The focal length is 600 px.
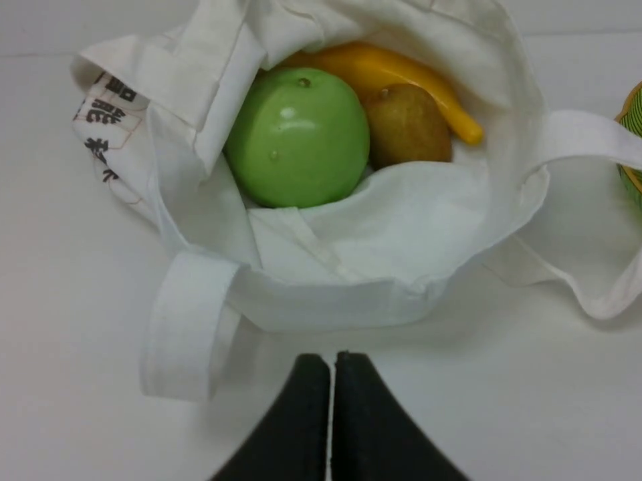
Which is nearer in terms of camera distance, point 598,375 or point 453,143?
point 598,375

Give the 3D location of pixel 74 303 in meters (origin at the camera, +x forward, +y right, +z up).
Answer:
(0.321, -0.131, -0.034)

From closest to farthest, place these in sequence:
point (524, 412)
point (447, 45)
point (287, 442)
point (287, 442) → point (524, 412) → point (447, 45)

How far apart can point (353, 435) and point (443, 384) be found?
200 mm

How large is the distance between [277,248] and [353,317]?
0.060 m

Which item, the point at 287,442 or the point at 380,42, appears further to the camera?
the point at 380,42

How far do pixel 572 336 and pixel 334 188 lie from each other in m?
0.141

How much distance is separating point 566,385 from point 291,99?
0.191 m

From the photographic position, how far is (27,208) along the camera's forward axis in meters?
0.384

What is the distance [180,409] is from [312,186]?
12.9cm

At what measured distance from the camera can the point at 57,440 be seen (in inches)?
10.23

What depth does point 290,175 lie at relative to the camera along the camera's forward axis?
1.027 ft

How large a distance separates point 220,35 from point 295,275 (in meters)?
0.122

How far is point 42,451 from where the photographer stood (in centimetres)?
25.6

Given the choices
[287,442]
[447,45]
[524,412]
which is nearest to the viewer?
[287,442]

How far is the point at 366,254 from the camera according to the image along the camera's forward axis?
323 millimetres

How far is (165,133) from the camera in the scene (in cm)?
27.7

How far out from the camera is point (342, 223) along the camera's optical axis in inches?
12.87

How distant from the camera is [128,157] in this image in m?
0.330

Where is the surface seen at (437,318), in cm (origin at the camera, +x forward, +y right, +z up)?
(30.5, 5.9, -4.0)

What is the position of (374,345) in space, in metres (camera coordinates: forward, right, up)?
(0.294, 0.026, -0.051)

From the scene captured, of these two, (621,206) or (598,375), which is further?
(621,206)

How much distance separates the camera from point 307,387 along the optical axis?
3.88 inches
